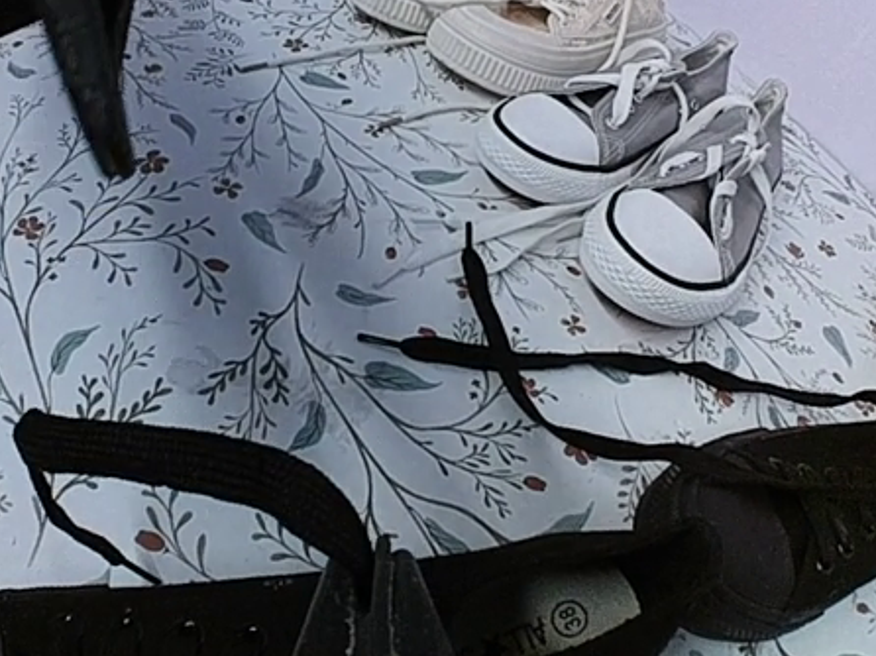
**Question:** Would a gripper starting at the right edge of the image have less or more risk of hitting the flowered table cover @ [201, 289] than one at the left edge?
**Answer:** Less

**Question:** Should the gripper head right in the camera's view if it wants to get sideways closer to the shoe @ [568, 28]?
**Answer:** Yes

